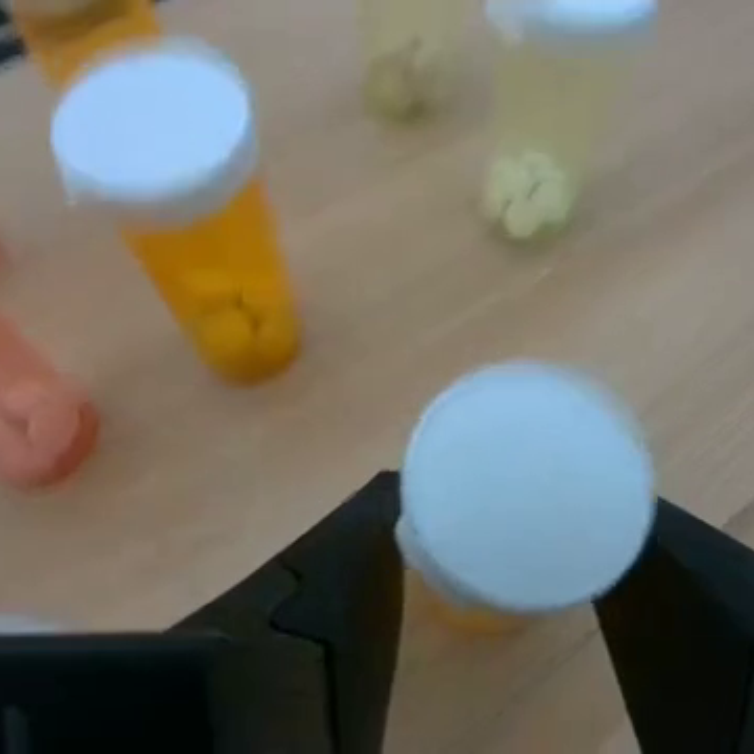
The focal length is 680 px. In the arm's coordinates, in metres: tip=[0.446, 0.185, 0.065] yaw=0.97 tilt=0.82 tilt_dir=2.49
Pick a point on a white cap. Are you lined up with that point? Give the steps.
White cap: at (528, 478)
Going straight down, the gripper lands at: (492, 501)
Gap right in the picture ≈ -0.001 m
Gap up in the picture ≈ -0.008 m (measured in the arm's xy plane; from this camera angle, the point appears above the landing spot)
Picture right, in the arm's axes = (cos(yaw), sin(yaw)) = (cos(0.97), sin(0.97)) = (0.565, 0.825)
Picture up, in the arm's axes = (-sin(yaw), cos(yaw)) = (-0.825, 0.565)
Move = gap right * picture right + gap up * picture up = -0.001 * (0.565, 0.825) + (-0.008) * (-0.825, 0.565) = (0.006, -0.005) m
Goal = tip + move = (0.446, 0.185) + (0.006, -0.005) = (0.452, 0.180) m
Distance to move = sqrt(0.006^2 + (-0.005)^2) = 0.008 m
Lined up (within 0.02 m)? 0.008 < 0.02, so yes
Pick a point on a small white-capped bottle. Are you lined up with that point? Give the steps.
Small white-capped bottle: at (570, 40)
Going straight down, the gripper lands at: (492, 501)
Gap right in the picture ≈ 0.010 m
Gap up in the picture ≈ 0.060 m
Picture right, in the arm's axes = (cos(yaw), sin(yaw)) = (cos(0.97), sin(0.97)) = (0.565, 0.825)
Picture up, in the arm's axes = (-sin(yaw), cos(yaw)) = (-0.825, 0.565)
Move = gap right * picture right + gap up * picture up = 0.010 * (0.565, 0.825) + 0.060 * (-0.825, 0.565) = (-0.044, 0.042) m
Goal = tip + move = (0.446, 0.185) + (-0.044, 0.042) = (0.402, 0.227) m
Distance to move = sqrt((-0.044)^2 + 0.042^2) = 0.061 m
Lined up (within 0.02 m)? 0.061 >= 0.02, so no
